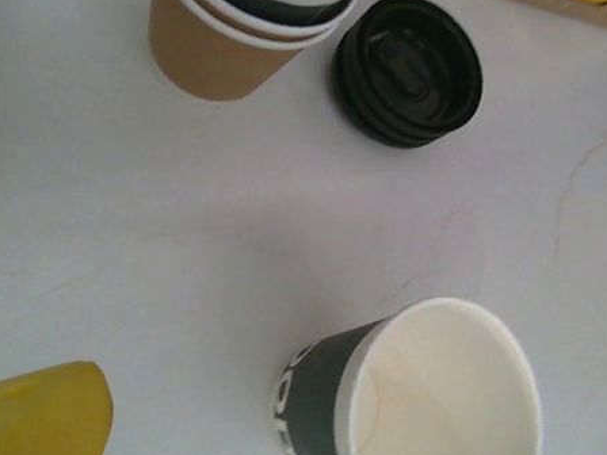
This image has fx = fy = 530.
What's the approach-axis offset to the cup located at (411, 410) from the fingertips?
The cup located at (411, 410) is 12.9 centimetres ahead.

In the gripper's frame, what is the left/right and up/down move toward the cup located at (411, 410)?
Correction is 2.1 centimetres right and 14.9 centimetres down.

